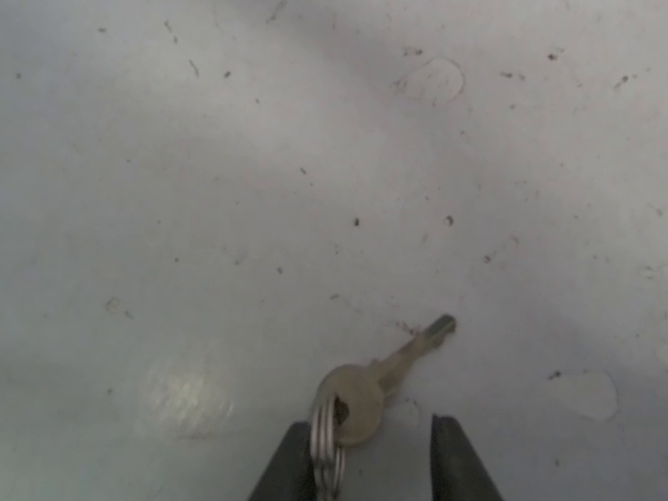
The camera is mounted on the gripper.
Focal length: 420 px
Q1. Distance of the marble table seen at (168, 132) from the lens (inches)?
A1. about 4.3 inches

Q2. How far into the scene is pixel (276, 395), counting from the camera (inches)?
A2. about 4.2 inches

Q3. Looking at this photo, what's the depth of the small brass key seen at (363, 401) (inches)?
A3. about 3.9 inches

Q4. What's the camera depth reading for pixel (325, 10) (inches)?
A4. about 4.3 inches

Q5. Can you estimate how far the marble table seen at (168, 132) is from the small brass key seen at (363, 401) (inches)?
A5. about 3.1 inches

